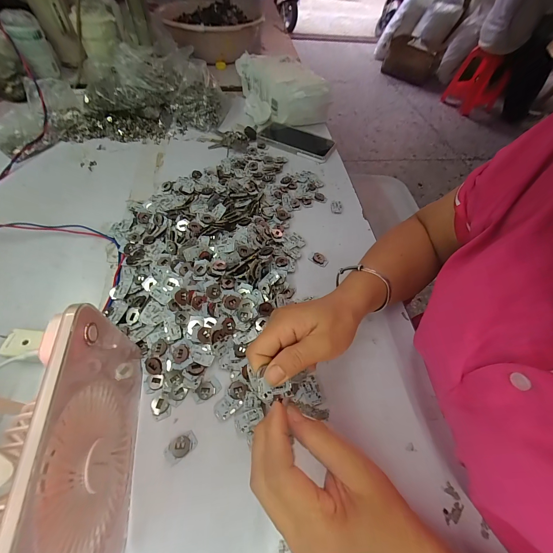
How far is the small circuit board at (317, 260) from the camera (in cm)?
40.3
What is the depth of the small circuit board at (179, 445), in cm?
26.2
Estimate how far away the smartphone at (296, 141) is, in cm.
58.5
